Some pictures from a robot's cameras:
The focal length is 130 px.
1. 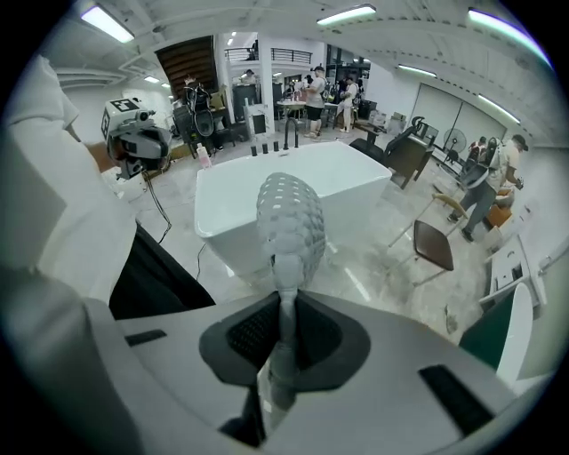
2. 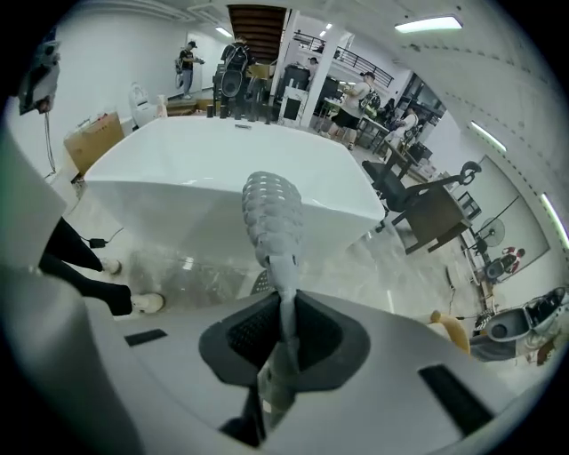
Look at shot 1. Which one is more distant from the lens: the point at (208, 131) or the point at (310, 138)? the point at (310, 138)
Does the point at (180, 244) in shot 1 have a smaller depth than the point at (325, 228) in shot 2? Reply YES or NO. NO
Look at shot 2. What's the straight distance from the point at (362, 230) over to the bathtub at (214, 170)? ~90.6 cm
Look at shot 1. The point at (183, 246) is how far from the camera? ~113.6 cm
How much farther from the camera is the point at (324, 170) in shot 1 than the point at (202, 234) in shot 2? 61.5 cm
